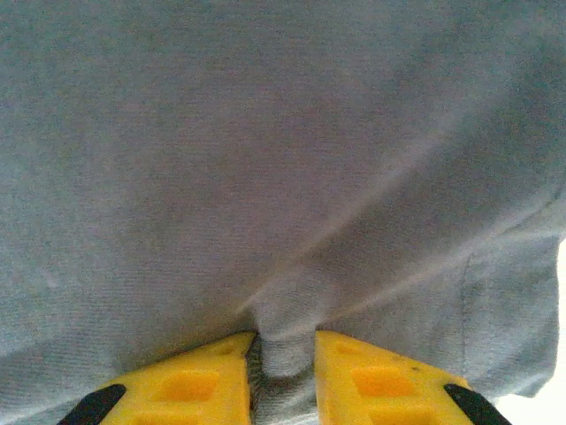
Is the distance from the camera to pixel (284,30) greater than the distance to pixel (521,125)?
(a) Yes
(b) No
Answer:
b
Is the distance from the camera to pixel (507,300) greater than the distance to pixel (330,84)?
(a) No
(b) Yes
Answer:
b
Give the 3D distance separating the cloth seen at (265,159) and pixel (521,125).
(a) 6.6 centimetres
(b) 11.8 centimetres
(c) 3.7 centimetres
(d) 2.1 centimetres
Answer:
a
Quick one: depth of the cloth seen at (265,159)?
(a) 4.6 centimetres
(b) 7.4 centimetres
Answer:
b
